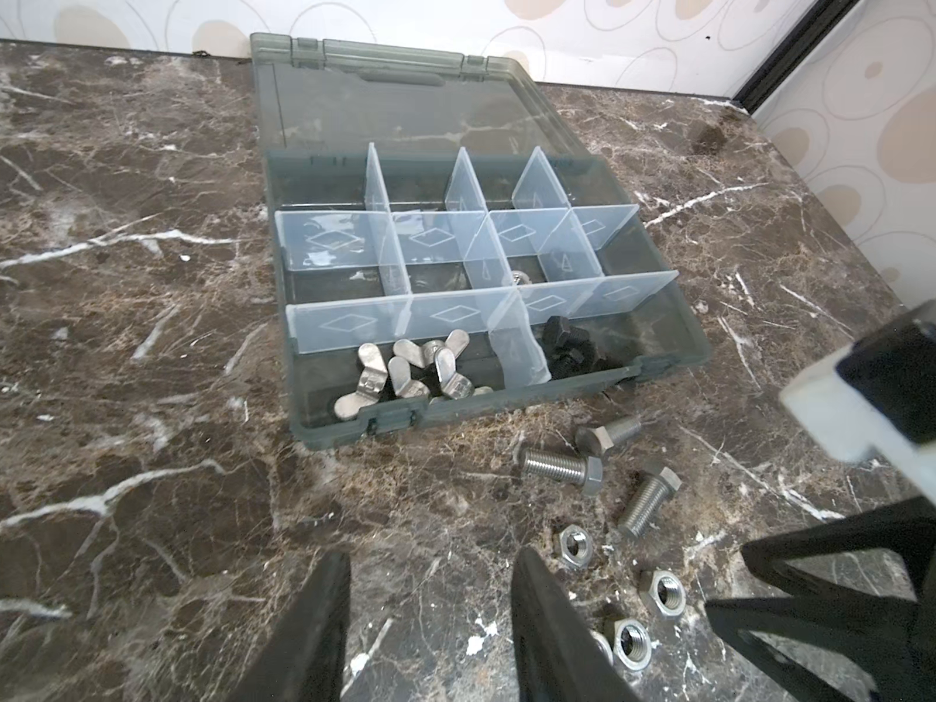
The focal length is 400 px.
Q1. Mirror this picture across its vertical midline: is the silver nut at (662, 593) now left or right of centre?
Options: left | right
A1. left

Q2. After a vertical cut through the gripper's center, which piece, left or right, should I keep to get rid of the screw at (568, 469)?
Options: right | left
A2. left

